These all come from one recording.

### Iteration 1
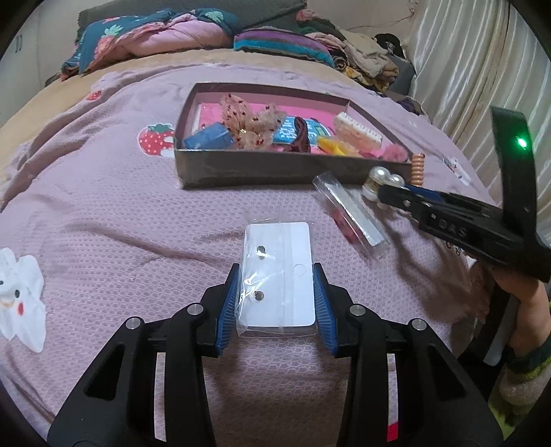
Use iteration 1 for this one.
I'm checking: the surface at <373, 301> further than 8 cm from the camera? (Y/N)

Y

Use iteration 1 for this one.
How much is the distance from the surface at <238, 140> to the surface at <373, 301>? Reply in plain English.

That's roughly 19.5 cm.


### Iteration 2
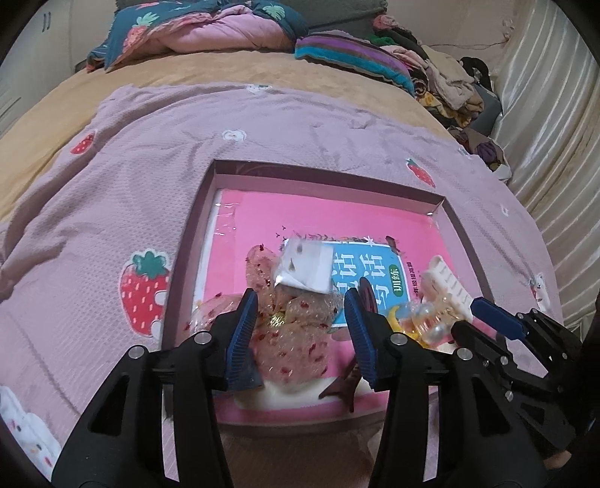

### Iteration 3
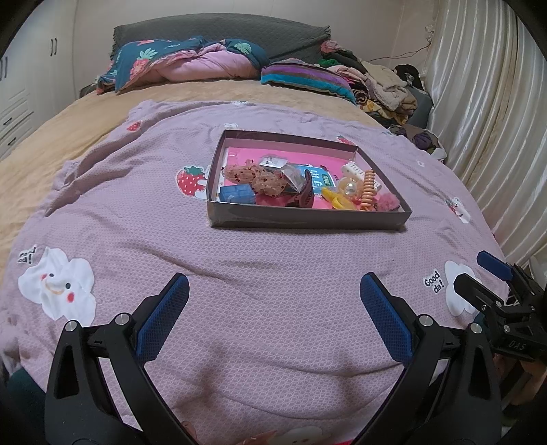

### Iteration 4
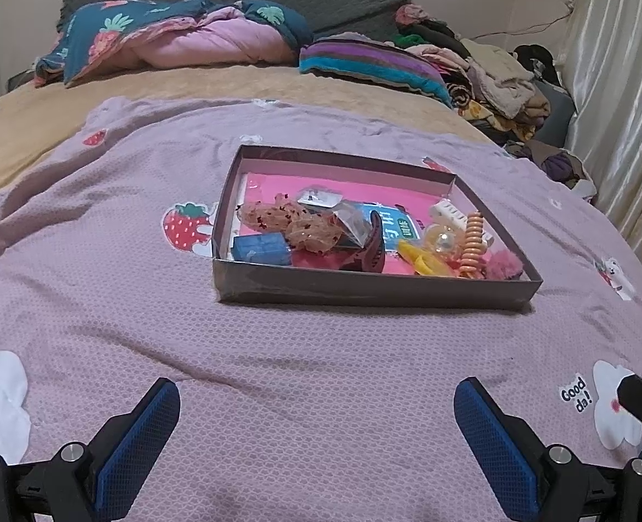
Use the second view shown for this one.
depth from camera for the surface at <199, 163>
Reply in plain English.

Looks like 24.5 cm.

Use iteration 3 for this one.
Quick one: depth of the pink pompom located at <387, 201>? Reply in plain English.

Approximately 30.4 cm.

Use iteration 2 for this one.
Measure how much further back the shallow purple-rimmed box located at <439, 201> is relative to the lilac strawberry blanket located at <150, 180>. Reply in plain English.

Looks like 7.1 cm.

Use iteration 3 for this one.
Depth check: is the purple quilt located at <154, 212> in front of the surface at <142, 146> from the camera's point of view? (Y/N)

Y

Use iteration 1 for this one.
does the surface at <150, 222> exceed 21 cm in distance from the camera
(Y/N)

N

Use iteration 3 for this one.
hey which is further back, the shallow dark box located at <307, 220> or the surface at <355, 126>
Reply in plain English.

The surface at <355, 126>, I'd say.

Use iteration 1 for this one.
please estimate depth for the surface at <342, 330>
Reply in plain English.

Estimated at 6.6 cm.

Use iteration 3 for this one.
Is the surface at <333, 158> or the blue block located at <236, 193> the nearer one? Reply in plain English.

The blue block located at <236, 193> is the nearer one.

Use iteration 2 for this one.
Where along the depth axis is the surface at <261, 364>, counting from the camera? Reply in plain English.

12.5 cm or so.

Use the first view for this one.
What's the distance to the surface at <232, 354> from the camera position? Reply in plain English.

10.2 cm.

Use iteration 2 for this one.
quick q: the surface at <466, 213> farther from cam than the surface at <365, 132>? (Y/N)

N

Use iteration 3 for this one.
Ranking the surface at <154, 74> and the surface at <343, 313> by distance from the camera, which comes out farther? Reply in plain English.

The surface at <154, 74> sits farther back.

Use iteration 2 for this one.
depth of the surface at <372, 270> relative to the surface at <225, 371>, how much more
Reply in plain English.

Around 15.0 cm deeper.

